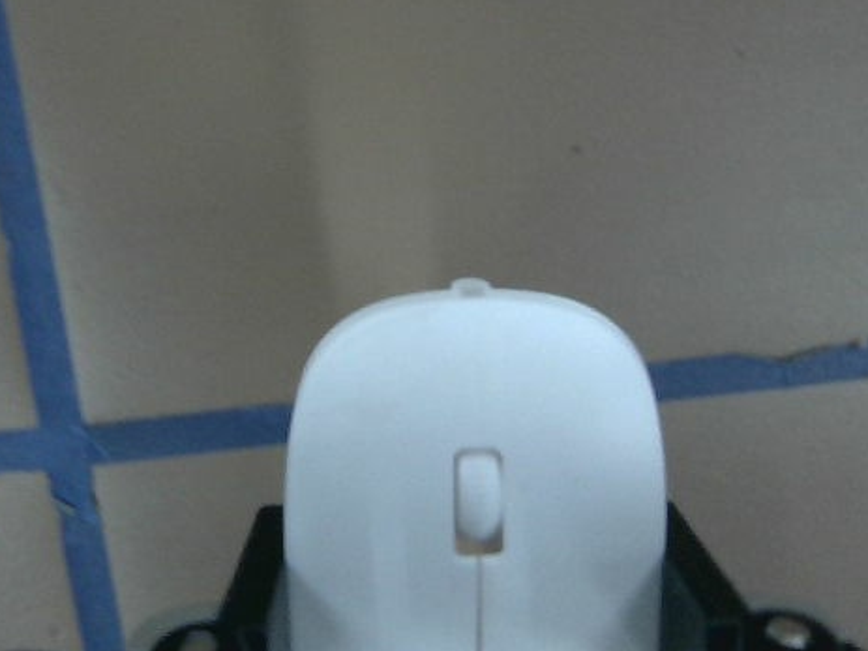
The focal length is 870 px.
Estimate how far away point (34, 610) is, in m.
0.20
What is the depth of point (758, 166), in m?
0.19
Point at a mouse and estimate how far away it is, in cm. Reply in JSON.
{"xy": [477, 481], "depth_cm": 12.5}
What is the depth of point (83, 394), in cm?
19.4
